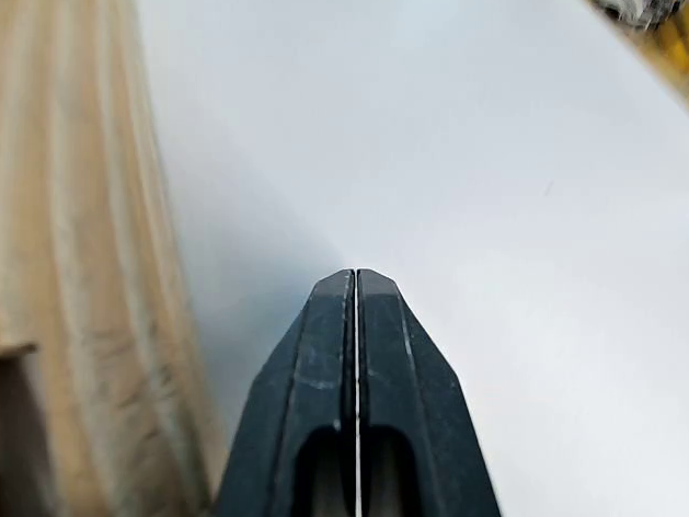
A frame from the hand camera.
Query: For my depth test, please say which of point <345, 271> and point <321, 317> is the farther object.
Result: Point <345, 271>
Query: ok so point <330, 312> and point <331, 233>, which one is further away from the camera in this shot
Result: Point <331, 233>
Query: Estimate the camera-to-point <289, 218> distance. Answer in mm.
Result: 108 millimeters
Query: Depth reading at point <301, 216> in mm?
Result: 108 millimeters
